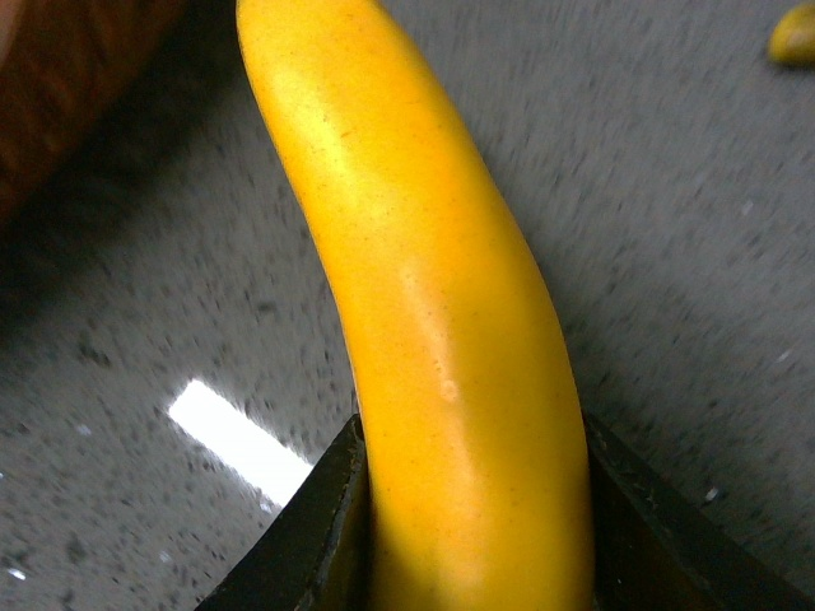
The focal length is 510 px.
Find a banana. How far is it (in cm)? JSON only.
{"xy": [465, 382], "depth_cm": 7.2}
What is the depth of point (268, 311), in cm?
15.1
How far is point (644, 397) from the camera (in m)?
0.138
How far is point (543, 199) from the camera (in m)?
0.155
